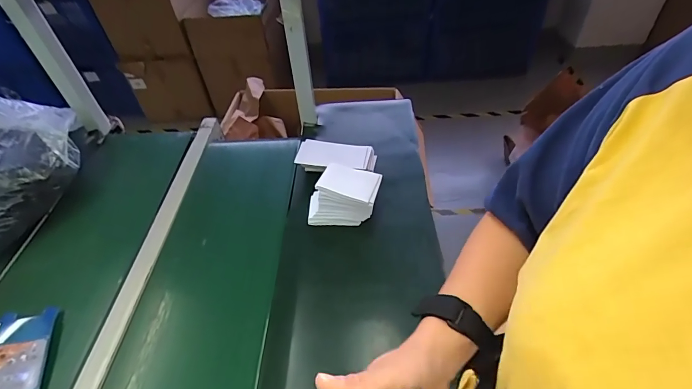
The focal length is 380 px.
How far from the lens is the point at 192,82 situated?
1783mm

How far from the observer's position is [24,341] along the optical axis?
1.951 feet

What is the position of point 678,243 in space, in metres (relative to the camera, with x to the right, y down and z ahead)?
(0.155, 0.023, 0.175)

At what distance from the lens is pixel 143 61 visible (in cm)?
167.1

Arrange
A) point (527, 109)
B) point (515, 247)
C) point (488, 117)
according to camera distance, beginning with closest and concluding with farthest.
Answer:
point (515, 247)
point (527, 109)
point (488, 117)

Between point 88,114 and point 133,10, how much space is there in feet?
2.800

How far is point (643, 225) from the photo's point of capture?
19.0 cm

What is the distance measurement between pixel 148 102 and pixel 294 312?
1.639 metres

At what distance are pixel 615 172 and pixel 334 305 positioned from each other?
1.627 feet

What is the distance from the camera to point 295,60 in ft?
2.848

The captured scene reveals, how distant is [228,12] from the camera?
1.681m

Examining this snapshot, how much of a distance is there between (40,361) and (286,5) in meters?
0.742

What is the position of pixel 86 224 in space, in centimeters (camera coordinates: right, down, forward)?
(-60.5, 6.9, 87.5)

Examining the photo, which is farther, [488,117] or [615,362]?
[488,117]

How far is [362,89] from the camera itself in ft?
4.592

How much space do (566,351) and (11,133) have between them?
0.994 meters

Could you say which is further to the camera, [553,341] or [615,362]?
[553,341]

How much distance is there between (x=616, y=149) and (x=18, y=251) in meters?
0.969

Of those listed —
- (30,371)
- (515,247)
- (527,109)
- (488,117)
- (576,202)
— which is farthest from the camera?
(488,117)

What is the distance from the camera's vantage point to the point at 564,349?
8.09 inches

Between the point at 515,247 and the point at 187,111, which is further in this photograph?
the point at 187,111

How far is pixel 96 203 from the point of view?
880 millimetres

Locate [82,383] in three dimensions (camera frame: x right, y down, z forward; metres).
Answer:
(-0.391, 0.280, 0.558)
